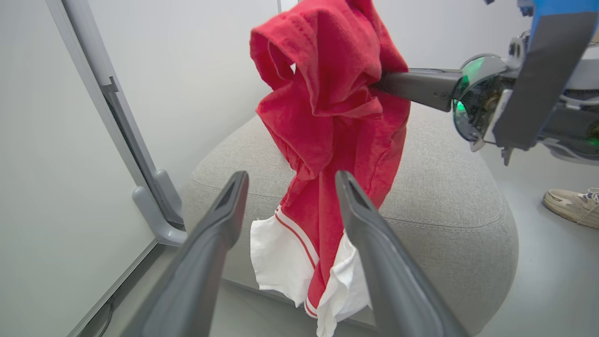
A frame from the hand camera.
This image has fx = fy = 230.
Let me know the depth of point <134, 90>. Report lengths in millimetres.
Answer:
551 mm
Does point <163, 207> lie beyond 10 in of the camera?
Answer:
Yep
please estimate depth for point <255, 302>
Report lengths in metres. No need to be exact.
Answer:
0.54 m
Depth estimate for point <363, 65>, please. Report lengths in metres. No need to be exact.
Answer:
0.13 m
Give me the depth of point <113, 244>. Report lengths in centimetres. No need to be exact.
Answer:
52 cm
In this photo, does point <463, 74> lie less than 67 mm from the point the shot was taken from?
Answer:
Nope
